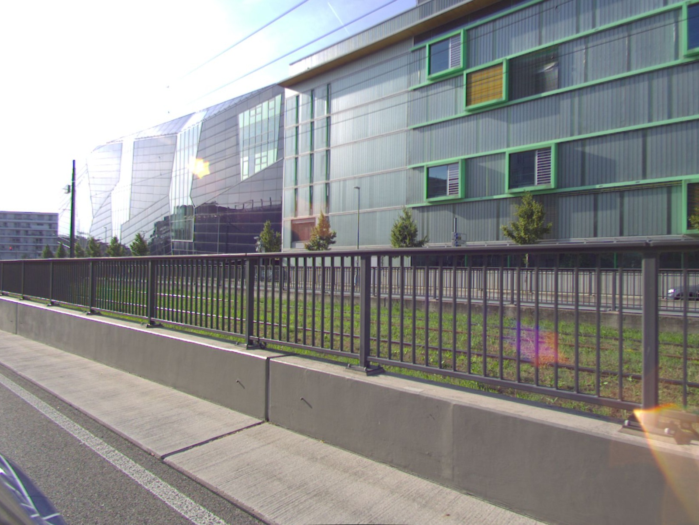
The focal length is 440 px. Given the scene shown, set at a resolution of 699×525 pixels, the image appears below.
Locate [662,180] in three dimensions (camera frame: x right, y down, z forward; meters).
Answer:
(20.05, -5.11, 27.31)

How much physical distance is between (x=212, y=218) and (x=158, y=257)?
60.6 metres

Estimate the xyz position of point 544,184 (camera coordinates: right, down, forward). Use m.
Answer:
(14.63, -5.69, 32.25)

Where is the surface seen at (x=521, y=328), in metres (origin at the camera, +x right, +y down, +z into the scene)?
(3.83, 1.44, 9.62)

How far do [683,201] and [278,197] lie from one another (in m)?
40.8

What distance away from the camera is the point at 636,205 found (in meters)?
28.5

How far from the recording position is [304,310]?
45.5 ft

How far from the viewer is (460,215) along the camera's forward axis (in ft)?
122

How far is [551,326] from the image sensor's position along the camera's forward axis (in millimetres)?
10083

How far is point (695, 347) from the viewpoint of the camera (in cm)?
748

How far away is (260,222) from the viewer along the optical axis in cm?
5631

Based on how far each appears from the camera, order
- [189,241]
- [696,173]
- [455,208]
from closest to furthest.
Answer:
[696,173]
[455,208]
[189,241]

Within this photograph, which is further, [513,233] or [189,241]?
[189,241]

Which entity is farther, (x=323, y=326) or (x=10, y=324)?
(x=10, y=324)

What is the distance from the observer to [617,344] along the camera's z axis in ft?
25.5

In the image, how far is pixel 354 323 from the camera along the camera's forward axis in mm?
10313

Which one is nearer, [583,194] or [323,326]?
[323,326]

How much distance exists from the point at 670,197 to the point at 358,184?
26818mm

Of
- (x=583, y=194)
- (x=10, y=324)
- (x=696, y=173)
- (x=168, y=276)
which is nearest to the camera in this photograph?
(x=168, y=276)

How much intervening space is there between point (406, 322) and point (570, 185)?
25834 millimetres

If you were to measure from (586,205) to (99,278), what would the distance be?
3136cm

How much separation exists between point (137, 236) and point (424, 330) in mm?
70528

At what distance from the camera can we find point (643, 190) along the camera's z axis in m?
28.2
